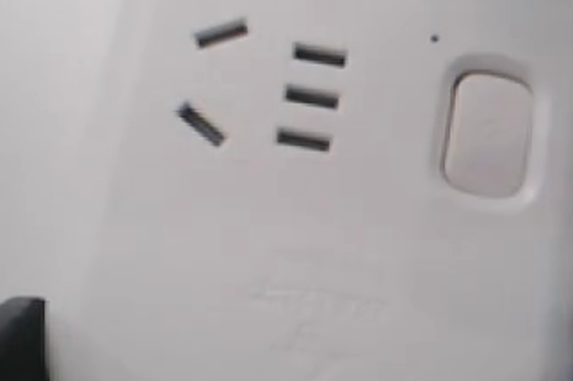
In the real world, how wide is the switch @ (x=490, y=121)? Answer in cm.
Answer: 1.0 centimetres
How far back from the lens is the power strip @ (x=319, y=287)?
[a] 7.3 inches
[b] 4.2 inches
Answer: b
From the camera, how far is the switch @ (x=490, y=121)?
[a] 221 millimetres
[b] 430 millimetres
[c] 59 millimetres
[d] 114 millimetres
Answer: d
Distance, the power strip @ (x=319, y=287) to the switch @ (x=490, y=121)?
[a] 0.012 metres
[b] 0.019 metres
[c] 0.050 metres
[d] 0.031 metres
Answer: d
